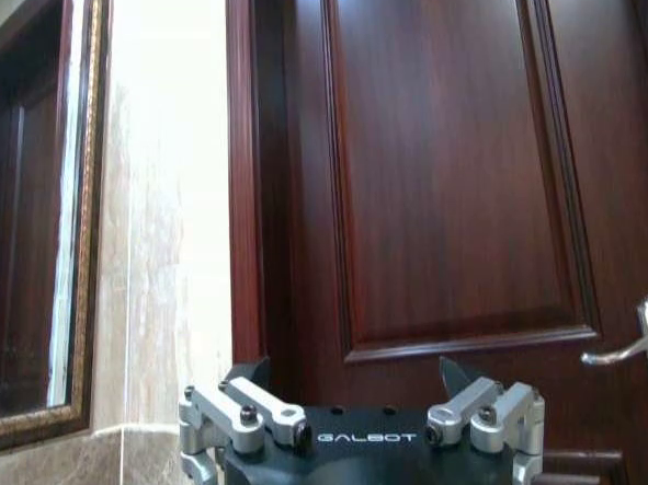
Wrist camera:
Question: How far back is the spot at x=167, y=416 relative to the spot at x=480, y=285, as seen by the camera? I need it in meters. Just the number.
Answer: 0.203

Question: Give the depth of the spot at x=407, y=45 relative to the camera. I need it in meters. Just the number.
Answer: 0.749

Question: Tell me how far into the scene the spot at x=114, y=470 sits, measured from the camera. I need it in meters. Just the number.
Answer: 0.844

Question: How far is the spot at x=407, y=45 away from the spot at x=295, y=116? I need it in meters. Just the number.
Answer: 0.291

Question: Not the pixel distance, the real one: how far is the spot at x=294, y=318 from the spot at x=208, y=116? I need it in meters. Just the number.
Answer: 0.440

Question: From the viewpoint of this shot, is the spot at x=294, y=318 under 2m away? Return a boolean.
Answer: True

